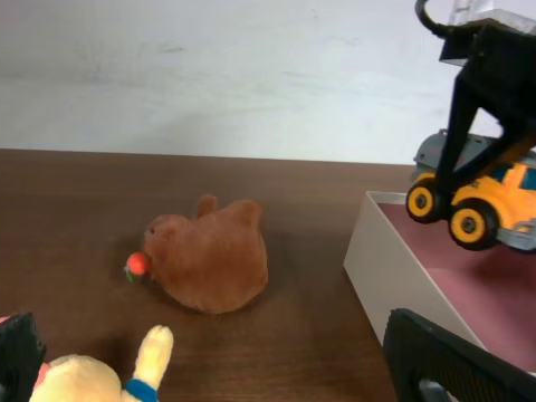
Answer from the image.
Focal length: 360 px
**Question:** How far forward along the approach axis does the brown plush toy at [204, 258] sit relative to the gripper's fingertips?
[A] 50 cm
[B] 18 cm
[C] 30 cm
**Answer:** [B]

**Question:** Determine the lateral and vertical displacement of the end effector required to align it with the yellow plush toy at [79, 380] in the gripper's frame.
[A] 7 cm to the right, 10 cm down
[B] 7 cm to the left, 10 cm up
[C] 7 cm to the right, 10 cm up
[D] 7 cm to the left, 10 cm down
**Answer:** [D]

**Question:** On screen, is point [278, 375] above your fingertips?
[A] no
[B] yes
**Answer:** [A]

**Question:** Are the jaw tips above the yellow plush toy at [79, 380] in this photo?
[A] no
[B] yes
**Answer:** [B]

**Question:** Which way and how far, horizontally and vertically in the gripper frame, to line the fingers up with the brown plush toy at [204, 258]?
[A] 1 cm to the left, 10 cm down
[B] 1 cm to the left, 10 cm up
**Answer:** [A]

